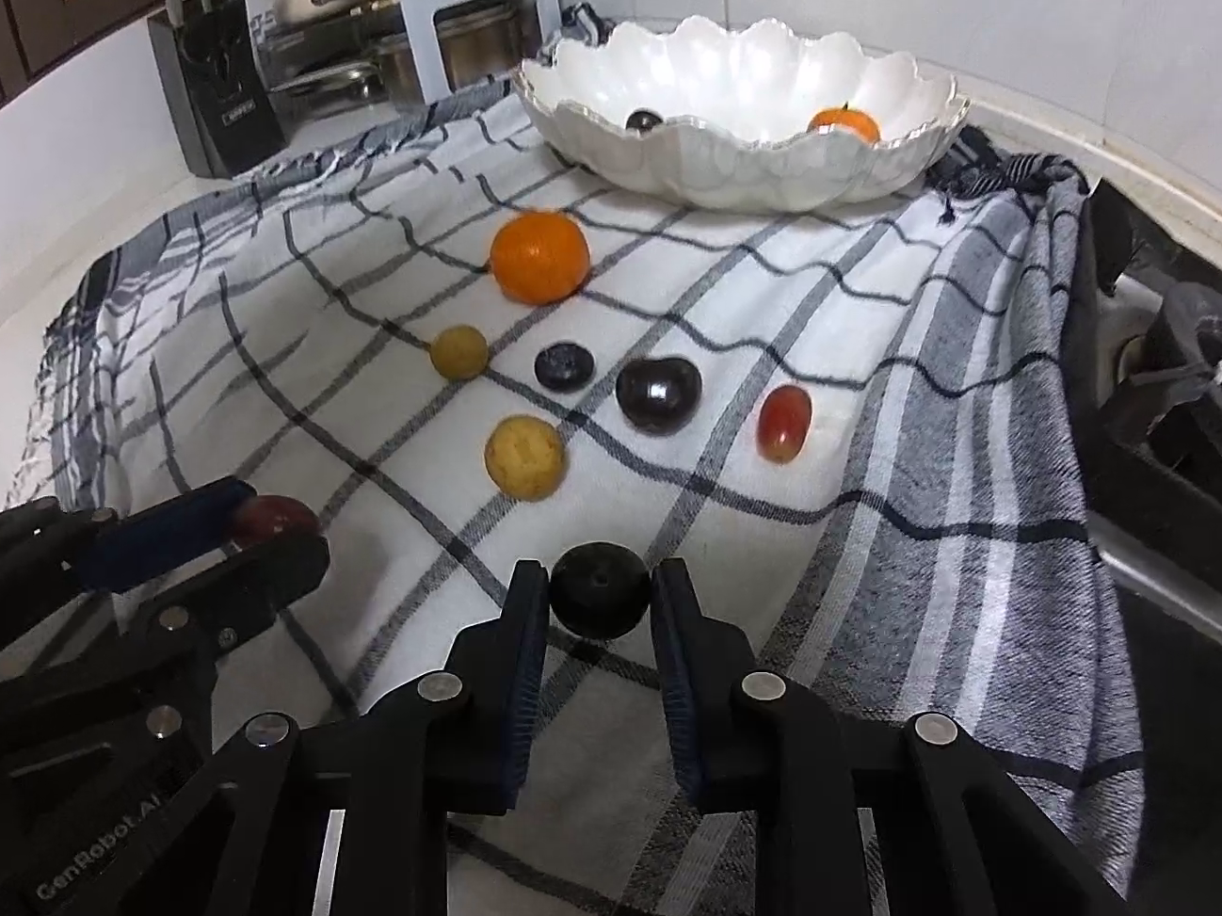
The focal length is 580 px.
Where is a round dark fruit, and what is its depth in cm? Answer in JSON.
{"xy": [598, 586], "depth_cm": 12.1}
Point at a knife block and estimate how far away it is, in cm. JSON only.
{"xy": [226, 126], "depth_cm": 47.4}
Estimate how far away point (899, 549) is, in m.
0.148
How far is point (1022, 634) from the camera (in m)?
0.116
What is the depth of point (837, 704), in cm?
12.2
